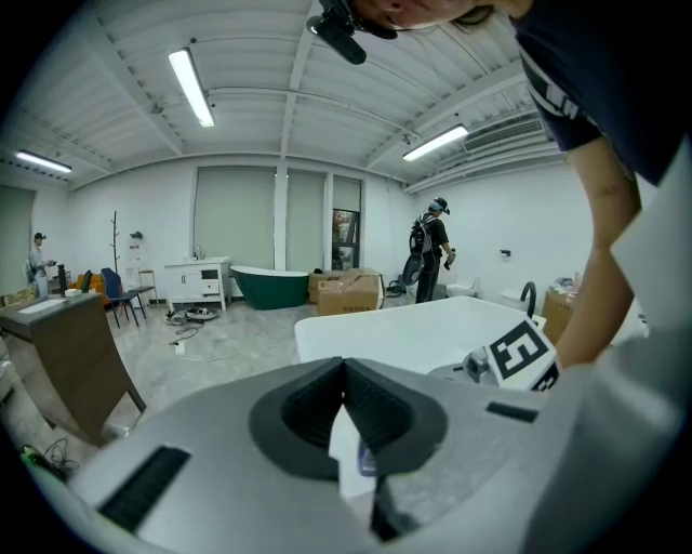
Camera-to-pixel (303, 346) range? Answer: 2.0 feet
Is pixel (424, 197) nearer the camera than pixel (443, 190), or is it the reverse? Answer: pixel (443, 190)
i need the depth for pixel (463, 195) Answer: 8.9 feet
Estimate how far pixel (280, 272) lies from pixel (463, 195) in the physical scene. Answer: 13.0 feet
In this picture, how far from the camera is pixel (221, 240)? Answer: 8.5 feet
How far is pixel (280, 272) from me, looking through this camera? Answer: 9.3 feet
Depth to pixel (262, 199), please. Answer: 9.1 feet
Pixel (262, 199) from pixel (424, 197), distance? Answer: 12.5 feet
